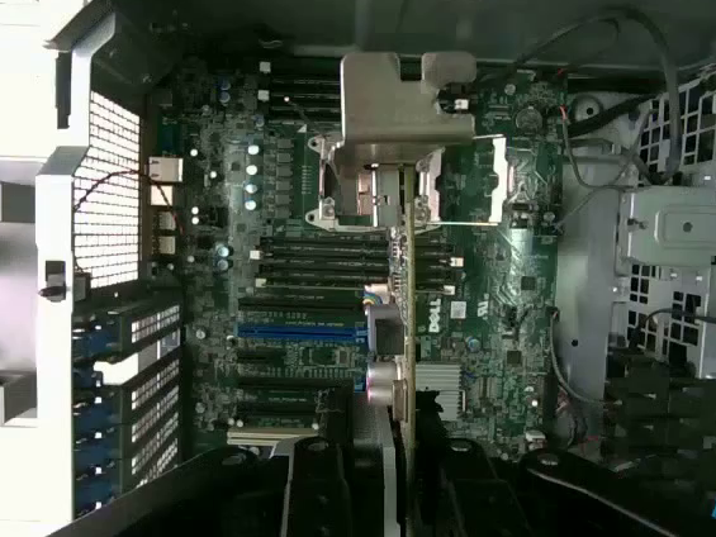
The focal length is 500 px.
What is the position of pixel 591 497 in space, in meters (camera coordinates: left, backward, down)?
(-0.042, -0.090, 0.041)

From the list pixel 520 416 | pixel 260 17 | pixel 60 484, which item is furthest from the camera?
pixel 520 416

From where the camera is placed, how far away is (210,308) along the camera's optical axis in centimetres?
38.2

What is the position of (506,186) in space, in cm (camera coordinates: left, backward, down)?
(-9.6, -32.5, -5.3)

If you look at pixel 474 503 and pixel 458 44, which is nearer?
pixel 474 503

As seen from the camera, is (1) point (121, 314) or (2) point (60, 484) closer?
(2) point (60, 484)

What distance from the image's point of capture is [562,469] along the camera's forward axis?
0.326ft

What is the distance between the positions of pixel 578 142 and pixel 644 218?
0.111 metres

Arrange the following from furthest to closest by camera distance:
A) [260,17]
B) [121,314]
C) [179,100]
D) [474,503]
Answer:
1. [179,100]
2. [260,17]
3. [121,314]
4. [474,503]

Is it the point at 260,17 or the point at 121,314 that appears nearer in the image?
the point at 121,314

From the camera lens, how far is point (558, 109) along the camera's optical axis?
37.2cm

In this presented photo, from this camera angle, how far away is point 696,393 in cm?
31.6

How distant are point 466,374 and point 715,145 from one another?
0.225 m

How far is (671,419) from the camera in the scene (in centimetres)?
31.9

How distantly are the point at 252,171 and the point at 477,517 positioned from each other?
32.6 cm

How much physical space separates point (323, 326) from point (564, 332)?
19.3 cm

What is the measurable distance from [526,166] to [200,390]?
11.93 inches

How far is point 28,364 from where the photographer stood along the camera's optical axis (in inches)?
15.63

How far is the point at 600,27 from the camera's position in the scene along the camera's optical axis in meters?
0.300

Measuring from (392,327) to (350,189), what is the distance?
0.254 metres

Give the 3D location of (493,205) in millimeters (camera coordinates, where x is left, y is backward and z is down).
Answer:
(-91, -335, -42)

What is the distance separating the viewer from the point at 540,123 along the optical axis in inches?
14.63

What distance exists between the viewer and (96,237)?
0.283m
